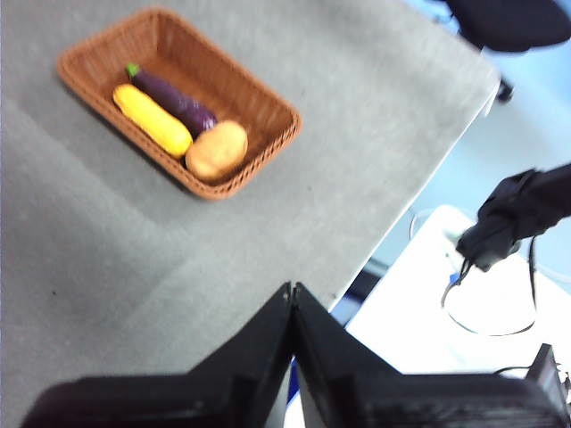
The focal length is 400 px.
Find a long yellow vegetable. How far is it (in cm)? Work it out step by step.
Location: (153, 120)
Opposite edges: (141, 130), (161, 107)
Size in pixels = √((161 - 141)² + (130 - 107)²) = 30 px
Real size ≈ 4.1 cm
Depth = focal length × real size / size in pixels = 400 × 4.1 / 30 = 54.7 cm
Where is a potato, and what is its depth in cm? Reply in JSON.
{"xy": [216, 150], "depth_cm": 51.8}
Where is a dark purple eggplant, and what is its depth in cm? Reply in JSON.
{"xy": [174, 100], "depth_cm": 55.5}
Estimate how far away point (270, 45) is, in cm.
72.0
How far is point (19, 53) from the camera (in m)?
0.596
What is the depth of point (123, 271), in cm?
48.8
